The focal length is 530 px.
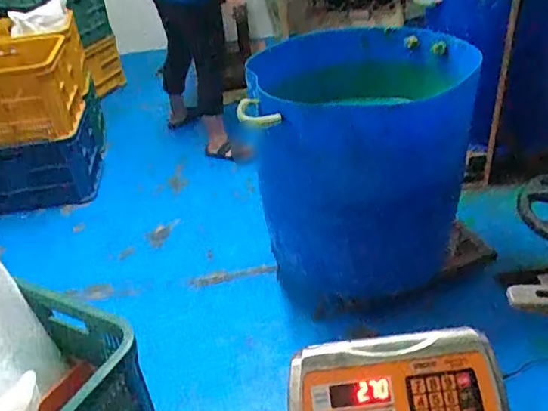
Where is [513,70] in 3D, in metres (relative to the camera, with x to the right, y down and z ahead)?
(0.826, -0.465, 1.835)

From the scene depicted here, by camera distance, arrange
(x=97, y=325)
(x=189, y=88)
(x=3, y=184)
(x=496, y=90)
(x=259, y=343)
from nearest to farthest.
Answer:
(x=97, y=325) < (x=259, y=343) < (x=496, y=90) < (x=3, y=184) < (x=189, y=88)

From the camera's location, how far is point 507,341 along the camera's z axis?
52.56 inches

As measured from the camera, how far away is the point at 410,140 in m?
1.33

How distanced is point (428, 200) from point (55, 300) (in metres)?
0.98

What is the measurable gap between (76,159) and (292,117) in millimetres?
1087

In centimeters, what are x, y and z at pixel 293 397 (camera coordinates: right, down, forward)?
(2.3, 22.0, 61.2)

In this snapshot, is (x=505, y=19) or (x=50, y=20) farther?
(x=50, y=20)

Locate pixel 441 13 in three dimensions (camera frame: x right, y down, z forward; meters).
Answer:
(0.558, -0.639, 1.770)

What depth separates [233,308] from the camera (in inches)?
66.62

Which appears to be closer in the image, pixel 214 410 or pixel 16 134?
pixel 214 410

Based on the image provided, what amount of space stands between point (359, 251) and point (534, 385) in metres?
0.54

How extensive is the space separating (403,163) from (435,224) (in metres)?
0.23

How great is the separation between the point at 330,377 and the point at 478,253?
105.2 centimetres

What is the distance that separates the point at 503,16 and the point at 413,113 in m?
0.76

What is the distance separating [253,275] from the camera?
177.3 centimetres

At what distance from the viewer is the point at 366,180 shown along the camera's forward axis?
4.614ft

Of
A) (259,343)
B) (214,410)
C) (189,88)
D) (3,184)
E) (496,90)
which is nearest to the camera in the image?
(214,410)

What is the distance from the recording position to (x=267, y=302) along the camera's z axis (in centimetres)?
170.5

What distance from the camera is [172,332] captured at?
1628 millimetres

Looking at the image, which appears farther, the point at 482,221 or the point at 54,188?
the point at 54,188

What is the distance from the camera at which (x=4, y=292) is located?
89.7cm

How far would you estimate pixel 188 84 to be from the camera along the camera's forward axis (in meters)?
2.46
